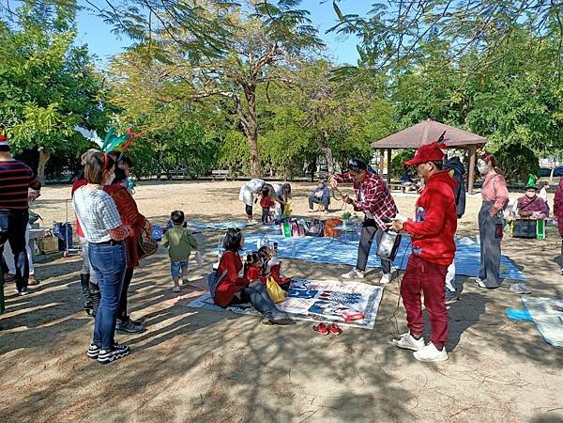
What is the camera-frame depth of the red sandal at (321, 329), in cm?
403.5
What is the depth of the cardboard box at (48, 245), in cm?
708.6
